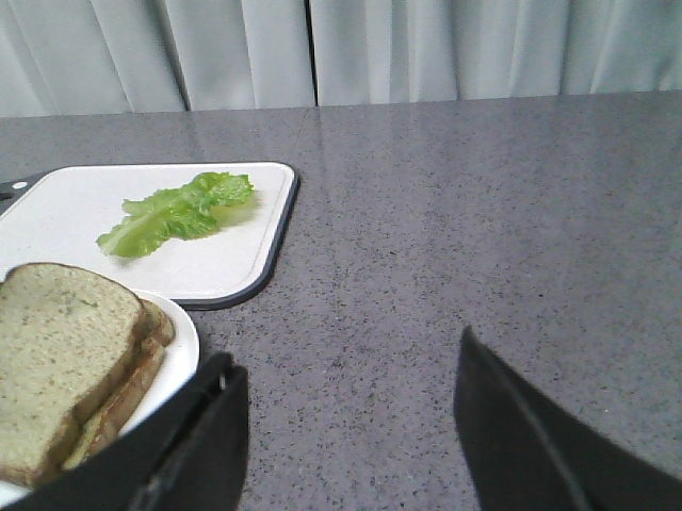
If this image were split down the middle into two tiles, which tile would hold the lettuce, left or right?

left

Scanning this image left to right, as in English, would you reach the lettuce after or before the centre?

before

